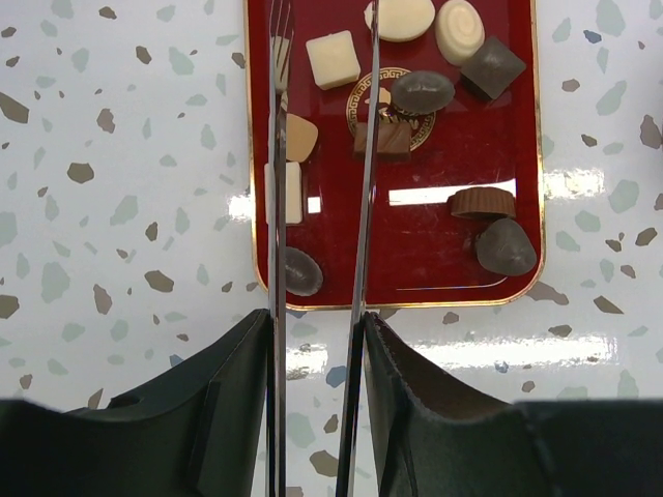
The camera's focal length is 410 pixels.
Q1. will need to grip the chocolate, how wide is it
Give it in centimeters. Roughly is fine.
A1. roughly 3 centimeters

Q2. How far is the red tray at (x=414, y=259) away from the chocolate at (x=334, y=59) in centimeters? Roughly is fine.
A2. roughly 13 centimeters

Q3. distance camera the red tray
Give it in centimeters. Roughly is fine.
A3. roughly 25 centimeters

